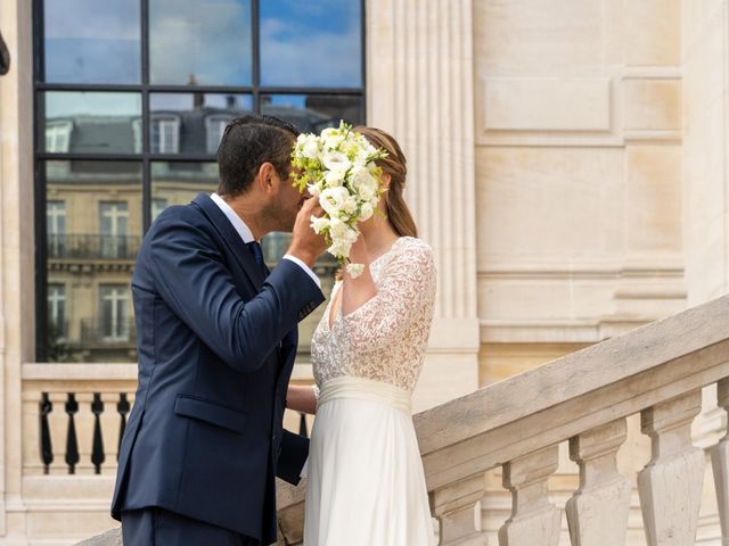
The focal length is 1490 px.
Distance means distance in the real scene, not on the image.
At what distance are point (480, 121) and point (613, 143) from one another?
2.85 feet

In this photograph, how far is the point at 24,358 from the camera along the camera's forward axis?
366 inches

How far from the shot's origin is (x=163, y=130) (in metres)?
9.87

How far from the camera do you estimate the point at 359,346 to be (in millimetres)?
4352

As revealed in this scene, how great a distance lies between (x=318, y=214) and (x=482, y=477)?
3.19 ft

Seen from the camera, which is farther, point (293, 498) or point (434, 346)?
point (434, 346)

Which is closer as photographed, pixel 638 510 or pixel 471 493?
pixel 471 493

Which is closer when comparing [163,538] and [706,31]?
[163,538]

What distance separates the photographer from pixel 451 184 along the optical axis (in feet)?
31.1

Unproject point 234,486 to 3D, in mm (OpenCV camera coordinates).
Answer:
(-340, 557, 3895)

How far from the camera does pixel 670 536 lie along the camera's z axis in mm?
4234

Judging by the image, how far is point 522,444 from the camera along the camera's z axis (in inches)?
172

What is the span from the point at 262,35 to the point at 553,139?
81.4 inches

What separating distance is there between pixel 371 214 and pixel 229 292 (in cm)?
50

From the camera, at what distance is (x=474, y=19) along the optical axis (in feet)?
31.8

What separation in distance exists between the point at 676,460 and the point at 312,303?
3.94 ft

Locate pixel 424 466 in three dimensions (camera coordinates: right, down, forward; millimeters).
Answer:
(177, 575, 4422)

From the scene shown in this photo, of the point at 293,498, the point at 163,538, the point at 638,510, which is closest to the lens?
the point at 163,538

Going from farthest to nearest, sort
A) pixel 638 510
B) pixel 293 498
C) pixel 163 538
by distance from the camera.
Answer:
pixel 638 510 > pixel 293 498 > pixel 163 538

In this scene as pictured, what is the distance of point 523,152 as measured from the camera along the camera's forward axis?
377 inches

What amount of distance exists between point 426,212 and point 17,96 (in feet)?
8.78

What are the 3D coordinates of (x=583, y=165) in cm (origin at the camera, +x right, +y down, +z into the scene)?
(141, -69, 959)

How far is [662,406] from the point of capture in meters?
4.39
